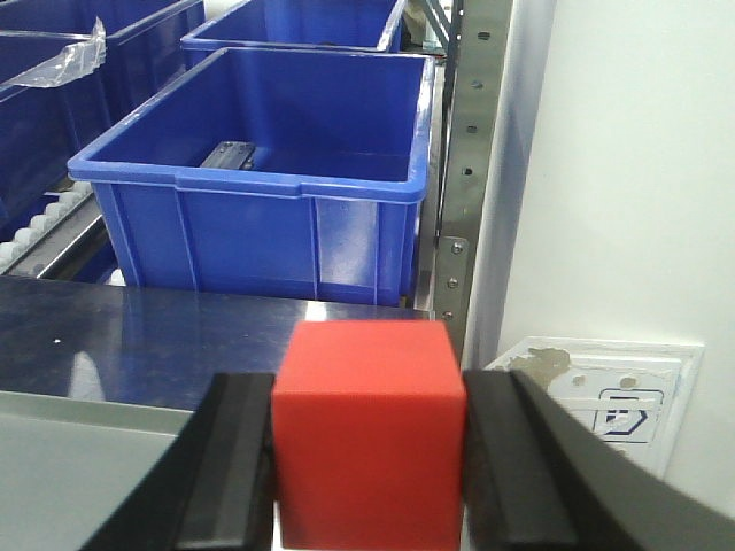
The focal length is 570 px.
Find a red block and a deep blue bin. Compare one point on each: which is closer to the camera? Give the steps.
Red block: pixel (369, 393), depth ≈ 9.1 cm
Deep blue bin: pixel (317, 223), depth ≈ 56.7 cm
Depths: 9.1 < 56.7
Closer: red block
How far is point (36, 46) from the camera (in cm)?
95.2
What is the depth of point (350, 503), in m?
0.101
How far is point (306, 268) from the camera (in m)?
0.602
